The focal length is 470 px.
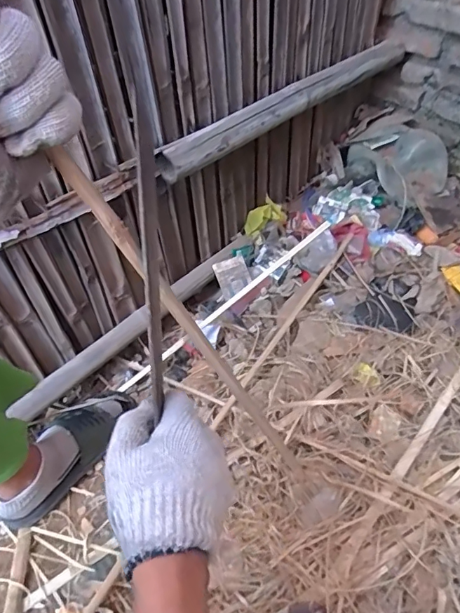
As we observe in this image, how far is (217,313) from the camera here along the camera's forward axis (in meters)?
0.935

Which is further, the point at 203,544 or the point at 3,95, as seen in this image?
the point at 203,544

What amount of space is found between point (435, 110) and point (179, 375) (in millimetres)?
959

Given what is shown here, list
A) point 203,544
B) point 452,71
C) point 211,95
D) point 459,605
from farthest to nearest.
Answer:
point 452,71 > point 211,95 > point 459,605 > point 203,544

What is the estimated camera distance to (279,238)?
3.622 ft

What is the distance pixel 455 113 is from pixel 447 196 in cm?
23.0

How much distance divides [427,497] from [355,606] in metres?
0.199

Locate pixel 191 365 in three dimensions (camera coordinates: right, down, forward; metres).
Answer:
(-0.079, 0.120, 0.957)

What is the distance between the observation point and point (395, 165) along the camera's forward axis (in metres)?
1.186

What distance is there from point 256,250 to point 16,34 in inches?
32.92

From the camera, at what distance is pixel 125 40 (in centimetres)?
69.4

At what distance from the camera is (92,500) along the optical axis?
2.621ft

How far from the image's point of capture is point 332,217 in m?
1.150

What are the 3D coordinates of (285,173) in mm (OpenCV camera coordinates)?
(136, -325, 1138)

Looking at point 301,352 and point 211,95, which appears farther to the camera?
point 301,352

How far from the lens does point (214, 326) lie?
3.182ft

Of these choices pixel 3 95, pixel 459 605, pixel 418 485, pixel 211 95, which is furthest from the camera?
pixel 211 95

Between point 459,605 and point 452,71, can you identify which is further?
point 452,71

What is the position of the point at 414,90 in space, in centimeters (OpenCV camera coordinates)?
(48.8, -57.3, 123.3)

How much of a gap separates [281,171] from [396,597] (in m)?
0.876

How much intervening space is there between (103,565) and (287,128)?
92.8 cm

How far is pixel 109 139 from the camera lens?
0.744 metres

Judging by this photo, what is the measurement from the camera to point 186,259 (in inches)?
40.56
